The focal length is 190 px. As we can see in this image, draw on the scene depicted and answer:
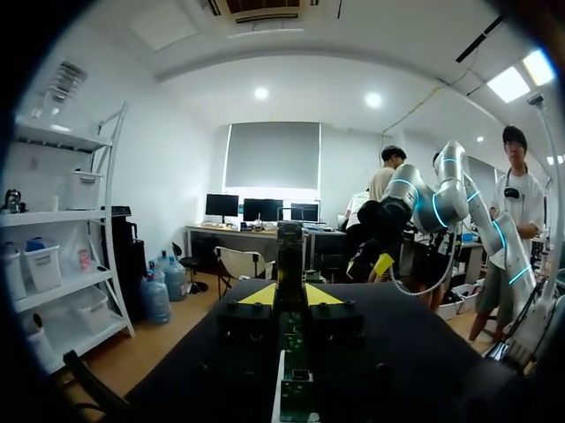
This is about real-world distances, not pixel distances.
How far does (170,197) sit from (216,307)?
220.0 centimetres

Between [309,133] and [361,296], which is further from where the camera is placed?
[309,133]

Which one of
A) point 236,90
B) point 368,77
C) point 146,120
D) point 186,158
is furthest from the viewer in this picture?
point 186,158

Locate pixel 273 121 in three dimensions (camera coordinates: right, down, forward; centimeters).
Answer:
(-30.2, -166.4, 296.6)

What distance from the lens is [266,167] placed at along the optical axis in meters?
3.000

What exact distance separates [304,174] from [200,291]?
2.308 meters

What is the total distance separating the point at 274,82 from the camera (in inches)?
74.48

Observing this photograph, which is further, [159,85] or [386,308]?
[159,85]

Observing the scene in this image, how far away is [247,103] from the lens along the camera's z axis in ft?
7.788

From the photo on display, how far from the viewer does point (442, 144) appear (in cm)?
263.3

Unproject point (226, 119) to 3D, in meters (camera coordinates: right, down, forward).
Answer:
(-1.122, -1.690, 2.812)

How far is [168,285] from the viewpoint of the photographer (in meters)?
1.529

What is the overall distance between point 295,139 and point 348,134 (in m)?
0.951

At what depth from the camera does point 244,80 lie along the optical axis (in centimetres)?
181.7

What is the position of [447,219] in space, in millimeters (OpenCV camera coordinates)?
(410, 11, 358)

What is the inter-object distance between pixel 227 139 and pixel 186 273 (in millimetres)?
2365

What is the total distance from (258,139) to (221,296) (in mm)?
2523

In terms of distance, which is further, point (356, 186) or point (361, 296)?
point (356, 186)

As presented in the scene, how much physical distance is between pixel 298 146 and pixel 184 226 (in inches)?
86.97

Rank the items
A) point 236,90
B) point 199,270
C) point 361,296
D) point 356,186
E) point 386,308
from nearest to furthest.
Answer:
point 386,308, point 361,296, point 236,90, point 199,270, point 356,186

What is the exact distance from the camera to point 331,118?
2.761 meters

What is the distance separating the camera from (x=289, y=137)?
296.6 cm

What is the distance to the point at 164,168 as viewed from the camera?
1.934 meters
